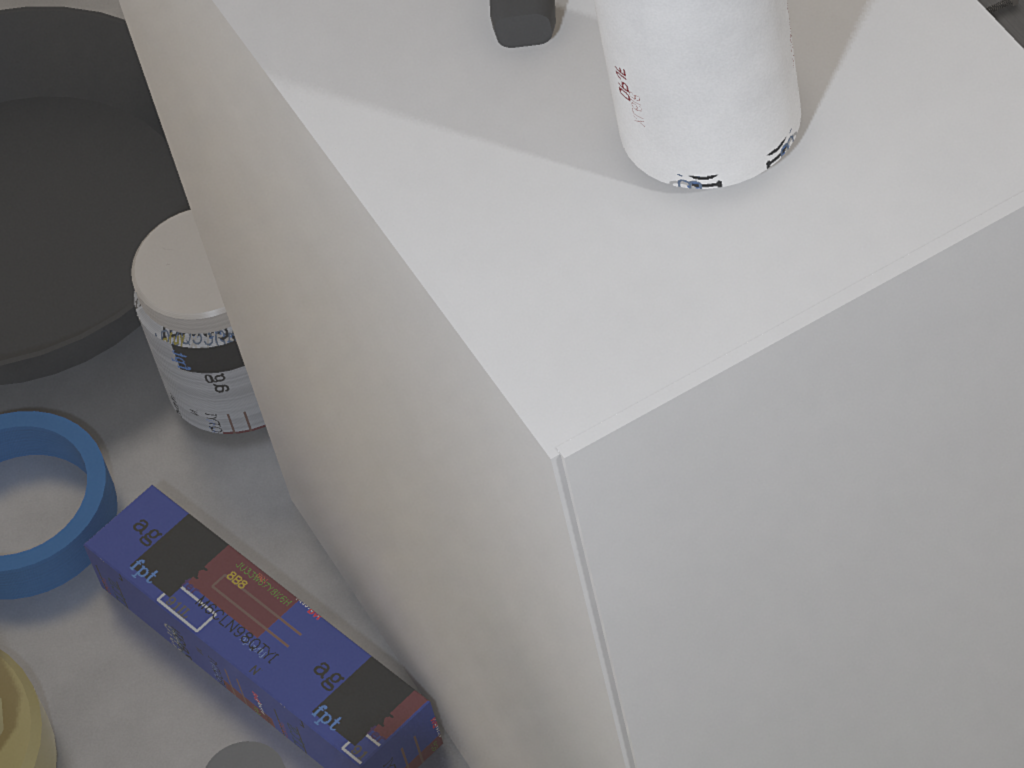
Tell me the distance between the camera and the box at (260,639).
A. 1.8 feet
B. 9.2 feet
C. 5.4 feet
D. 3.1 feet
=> C
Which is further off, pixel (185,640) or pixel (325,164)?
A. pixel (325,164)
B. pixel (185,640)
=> B
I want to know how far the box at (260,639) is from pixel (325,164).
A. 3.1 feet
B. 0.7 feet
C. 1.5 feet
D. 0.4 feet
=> C
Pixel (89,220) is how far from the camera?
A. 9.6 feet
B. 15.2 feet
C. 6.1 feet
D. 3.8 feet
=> C
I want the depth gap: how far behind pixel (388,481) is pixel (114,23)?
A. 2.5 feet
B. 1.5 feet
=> B
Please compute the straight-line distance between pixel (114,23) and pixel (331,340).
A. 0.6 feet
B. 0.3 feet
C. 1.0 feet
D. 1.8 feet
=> D
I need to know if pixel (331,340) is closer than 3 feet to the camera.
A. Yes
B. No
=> B
